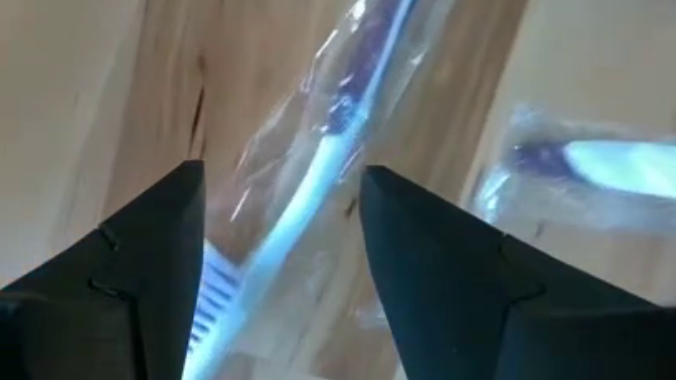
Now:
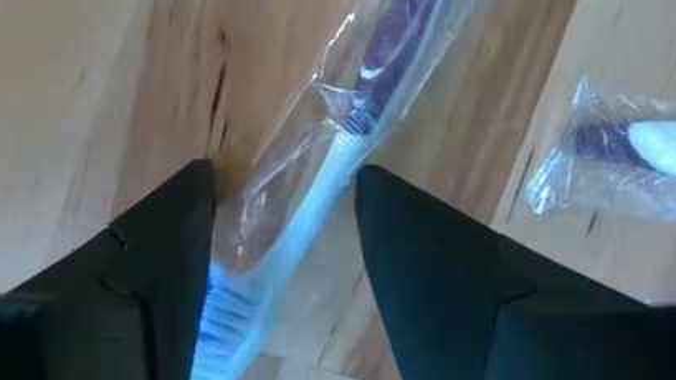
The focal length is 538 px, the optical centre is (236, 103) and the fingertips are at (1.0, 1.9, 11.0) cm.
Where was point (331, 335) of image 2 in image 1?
[301, 336]
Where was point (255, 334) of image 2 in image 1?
[233, 333]
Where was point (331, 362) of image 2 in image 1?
[301, 362]
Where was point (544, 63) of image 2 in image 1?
[490, 85]
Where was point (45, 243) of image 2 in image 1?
[42, 251]
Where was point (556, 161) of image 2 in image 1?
[501, 175]
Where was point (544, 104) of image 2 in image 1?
[492, 123]
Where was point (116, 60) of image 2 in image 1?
[110, 88]
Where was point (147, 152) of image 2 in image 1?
[135, 168]
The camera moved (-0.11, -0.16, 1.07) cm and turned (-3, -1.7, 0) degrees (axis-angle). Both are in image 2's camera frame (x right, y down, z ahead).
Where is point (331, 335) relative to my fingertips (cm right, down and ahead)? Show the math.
In image 1: (301, 336)
Lens distortion: small
Without the rotation = (301, 336) rotated by (3, 1.7, 0) degrees = (316, 304)
Disparity in y = 304 - 335 = -31 px
Pixels from centre = 304 - 103 = 201 px
Depth = (focal length · move down - pixels from centre · move ahead) / disparity = (538 · (-0.16) - 201 · 1.07) / (-31) = (-86.08 - 215.07) / (-31) = -301.15 / (-31) = 9.7 cm
Right of the camera = (x - centre x) · depth / focal length = (331 - 236) · 9.7 / 538 = 1.7 cm
Down from the camera = (y - centre y) · depth / focal length = (335 - 103) · 9.7 / 538 = 4.2 cm
Offset = (right, down, depth) - fingertips = (1.7, 4.2, 9.7) - (1.0, 1.9, 11.0) = (0.7, 2.3, -1.3) cm
Between the fingers? maybe
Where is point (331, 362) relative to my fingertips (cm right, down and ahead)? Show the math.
In image 1: (301, 362)
Lens distortion: small
Without the rotation = (301, 362) rotated by (3, 1.7, 0) degrees = (316, 329)
Disparity in y = 329 - 362 = -33 px
Pixels from centre = 329 - 103 = 226 px
Depth = (focal length · move down - pixels from centre · move ahead) / disparity = (538 · (-0.16) - 226 · 1.07) / (-33) = (-86.08 - 241.82) / (-33) = -327.9 / (-33) = 9.9 cm
Right of the camera = (x - centre x) · depth / focal length = (331 - 236) · 9.9 / 538 = 1.7 cm
Down from the camera = (y - centre y) · depth / focal length = (362 - 103) · 9.9 / 538 = 4.8 cm
Offset = (right, down, depth) - fingertips = (1.7, 4.8, 9.9) - (1.0, 1.9, 11.0) = (0.7, 2.9, -1.1) cm
Between the fingers? no
